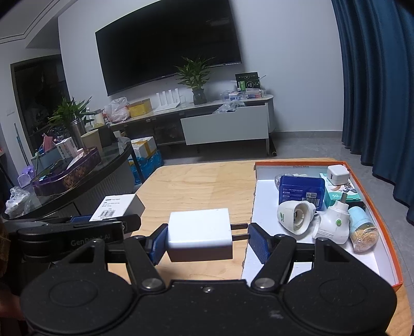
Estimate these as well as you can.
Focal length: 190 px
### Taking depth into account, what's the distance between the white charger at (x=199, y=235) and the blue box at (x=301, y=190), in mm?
I'd say 270 millimeters.

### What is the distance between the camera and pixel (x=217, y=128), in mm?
Maybe 1289 millimeters.

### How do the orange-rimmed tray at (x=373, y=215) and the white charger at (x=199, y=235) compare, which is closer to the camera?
The white charger, by the look of it.

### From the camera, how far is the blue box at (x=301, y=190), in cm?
32.8 centimeters, roughly.

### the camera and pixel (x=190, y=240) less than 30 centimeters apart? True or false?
true

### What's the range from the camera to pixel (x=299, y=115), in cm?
About 153.4 centimeters from the camera.

